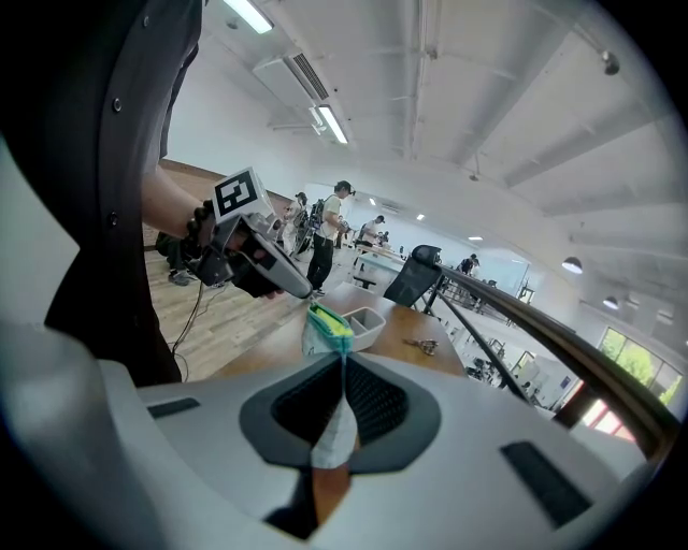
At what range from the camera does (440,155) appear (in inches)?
117.17

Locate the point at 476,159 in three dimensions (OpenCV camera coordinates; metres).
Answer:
(2.791, -2.357, 2.390)

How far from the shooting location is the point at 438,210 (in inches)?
140.39

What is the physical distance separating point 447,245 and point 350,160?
3749mm

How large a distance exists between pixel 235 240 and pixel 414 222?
5.129 metres

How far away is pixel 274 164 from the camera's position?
3.216 meters

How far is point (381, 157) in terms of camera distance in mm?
3646

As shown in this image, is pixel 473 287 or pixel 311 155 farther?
pixel 311 155

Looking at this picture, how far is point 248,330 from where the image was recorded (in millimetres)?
1270

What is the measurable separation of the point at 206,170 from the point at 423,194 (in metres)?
4.561

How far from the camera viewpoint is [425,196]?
357.8cm

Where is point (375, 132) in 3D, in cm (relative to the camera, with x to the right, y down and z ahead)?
(72.4, -314.3, 294.0)

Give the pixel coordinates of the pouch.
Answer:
[325, 328]

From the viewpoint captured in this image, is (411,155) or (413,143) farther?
(411,155)

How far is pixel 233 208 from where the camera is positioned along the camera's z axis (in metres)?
0.161

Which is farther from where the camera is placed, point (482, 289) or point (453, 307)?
point (453, 307)

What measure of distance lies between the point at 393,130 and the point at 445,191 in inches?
74.81

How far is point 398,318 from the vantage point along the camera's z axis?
0.713 m
